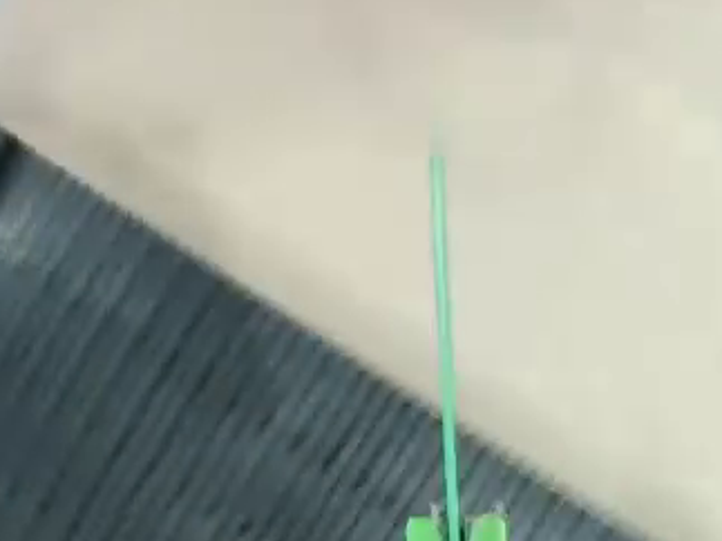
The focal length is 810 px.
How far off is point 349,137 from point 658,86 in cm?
16.4

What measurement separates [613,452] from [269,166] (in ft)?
0.703

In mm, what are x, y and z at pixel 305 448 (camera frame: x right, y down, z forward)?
(-25, 75, 338)

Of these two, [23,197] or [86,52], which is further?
[86,52]

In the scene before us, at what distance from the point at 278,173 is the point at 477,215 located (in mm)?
96

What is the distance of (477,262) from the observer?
0.378 m

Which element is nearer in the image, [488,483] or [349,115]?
[488,483]

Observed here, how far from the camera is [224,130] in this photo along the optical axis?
1.235 ft

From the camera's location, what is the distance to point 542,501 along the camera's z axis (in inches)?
13.55

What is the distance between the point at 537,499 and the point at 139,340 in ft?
0.616

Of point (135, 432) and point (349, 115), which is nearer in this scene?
point (135, 432)

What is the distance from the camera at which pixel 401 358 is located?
36.9 centimetres

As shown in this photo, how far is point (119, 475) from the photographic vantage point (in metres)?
0.330

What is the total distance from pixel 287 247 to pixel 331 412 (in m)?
0.080

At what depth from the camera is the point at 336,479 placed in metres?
0.337

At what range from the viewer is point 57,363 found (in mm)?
333

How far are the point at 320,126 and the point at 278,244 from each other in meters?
0.060

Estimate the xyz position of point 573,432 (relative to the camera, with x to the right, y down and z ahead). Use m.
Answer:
(0.101, 0.077, 0.372)

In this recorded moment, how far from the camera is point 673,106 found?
39.7cm

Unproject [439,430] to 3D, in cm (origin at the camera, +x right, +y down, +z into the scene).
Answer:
(3.3, 6.9, 34.4)

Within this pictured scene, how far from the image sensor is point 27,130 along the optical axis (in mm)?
370
